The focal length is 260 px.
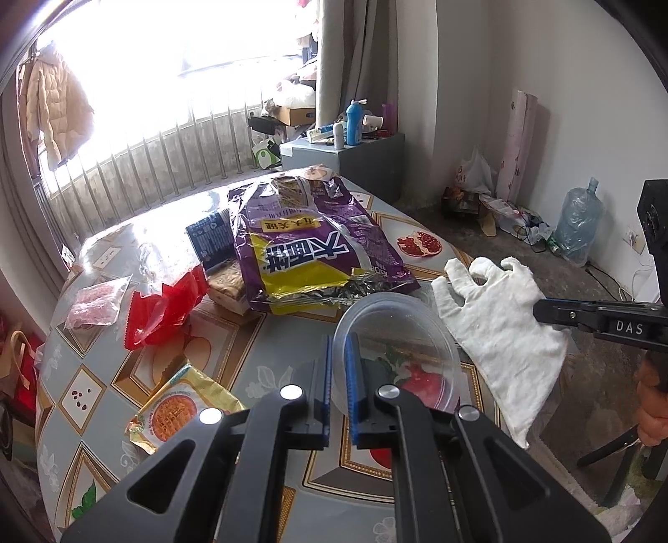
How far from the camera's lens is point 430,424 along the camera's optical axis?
0.06 meters

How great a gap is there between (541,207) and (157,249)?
6.175ft

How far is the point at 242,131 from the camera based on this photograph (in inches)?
72.33

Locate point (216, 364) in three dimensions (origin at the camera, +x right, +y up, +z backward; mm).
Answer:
(-101, -71, -196)

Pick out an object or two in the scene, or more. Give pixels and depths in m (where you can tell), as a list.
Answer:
- clear plastic container (401,351)
- table (267,334): 0.218 m

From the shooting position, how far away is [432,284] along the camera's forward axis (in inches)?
9.63

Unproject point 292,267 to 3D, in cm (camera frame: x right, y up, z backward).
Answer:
(-3.1, 1.0, -18.8)

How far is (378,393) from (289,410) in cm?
2.8

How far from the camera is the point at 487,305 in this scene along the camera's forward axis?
0.635ft

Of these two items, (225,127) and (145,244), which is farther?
(225,127)

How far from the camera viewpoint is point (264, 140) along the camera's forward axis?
6.020 feet

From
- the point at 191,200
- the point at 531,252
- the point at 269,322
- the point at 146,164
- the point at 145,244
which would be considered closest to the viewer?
the point at 269,322

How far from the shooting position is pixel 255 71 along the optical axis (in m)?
1.54

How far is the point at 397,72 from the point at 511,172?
0.87 m

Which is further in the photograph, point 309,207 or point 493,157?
point 493,157

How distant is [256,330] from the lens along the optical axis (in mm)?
222

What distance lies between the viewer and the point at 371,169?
108.3cm

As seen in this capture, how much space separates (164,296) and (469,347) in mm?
287
